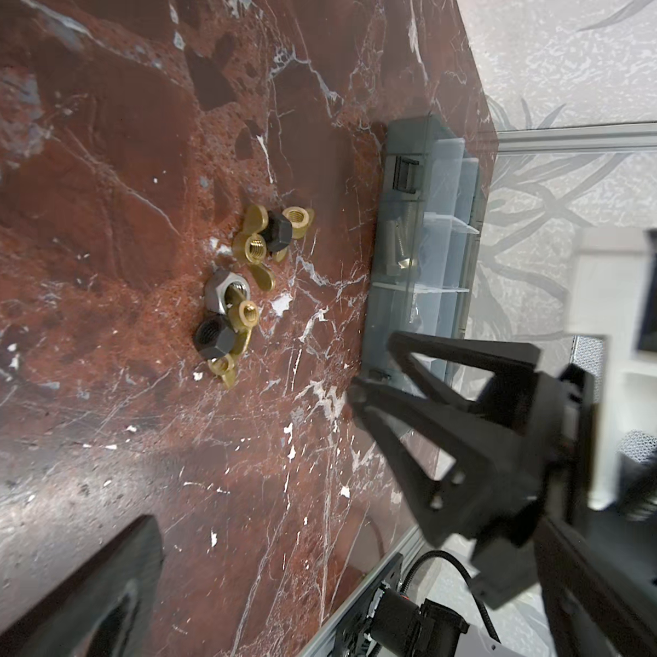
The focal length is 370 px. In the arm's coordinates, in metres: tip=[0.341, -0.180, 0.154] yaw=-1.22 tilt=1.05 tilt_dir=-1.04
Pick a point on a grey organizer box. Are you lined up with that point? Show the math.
Grey organizer box: pixel (409, 238)
Going straight down, the gripper lands at: (76, 397)
Offset right in the picture ≈ 0.267 m
Offset up in the picture ≈ 0.045 m
Picture right, in the arm's axes = (cos(yaw), sin(yaw)) = (cos(-1.22), sin(-1.22)) = (0.344, -0.939)
Picture up, in the arm's axes = (-sin(yaw), cos(yaw)) = (0.939, 0.344)
Move = offset right × picture right + offset up × picture up = 0.267 × (0.344, -0.939) + 0.045 × (0.939, 0.344) = (0.134, -0.235) m
New position = tip + move = (0.341, -0.180) + (0.134, -0.235) = (0.475, -0.415) m
Distance to move = √(0.134² + (-0.235)²) = 0.271 m
Lined up (within 0.02 m)? 0.271 ≥ 0.02, so no
